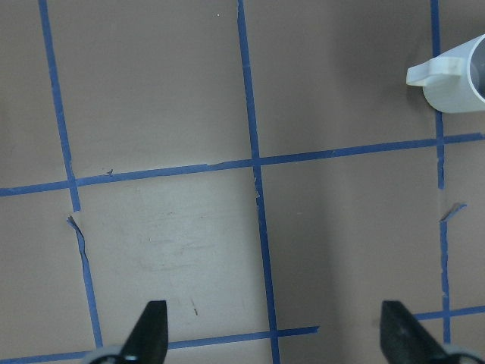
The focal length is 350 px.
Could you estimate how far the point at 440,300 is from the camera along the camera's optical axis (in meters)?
0.480

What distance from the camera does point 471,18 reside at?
43.5cm

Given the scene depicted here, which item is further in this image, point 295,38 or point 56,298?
point 56,298

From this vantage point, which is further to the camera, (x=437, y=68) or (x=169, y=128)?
(x=169, y=128)

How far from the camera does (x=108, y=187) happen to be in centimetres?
45.4

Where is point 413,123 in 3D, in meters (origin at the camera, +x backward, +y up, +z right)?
(-0.450, 0.075, 0.215)

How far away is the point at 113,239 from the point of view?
1.519 ft

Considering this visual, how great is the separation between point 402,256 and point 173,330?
32.7cm

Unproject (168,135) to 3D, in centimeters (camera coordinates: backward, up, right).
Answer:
(-44.7, 5.9, -9.8)

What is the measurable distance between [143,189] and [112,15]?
218mm

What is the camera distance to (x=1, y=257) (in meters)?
0.463

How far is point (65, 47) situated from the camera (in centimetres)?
43.2

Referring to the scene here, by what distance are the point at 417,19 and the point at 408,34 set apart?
0.067ft

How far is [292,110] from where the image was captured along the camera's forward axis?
44.6 centimetres

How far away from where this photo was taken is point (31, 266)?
466 mm

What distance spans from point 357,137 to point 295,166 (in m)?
0.088

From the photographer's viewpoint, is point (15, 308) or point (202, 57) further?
point (15, 308)
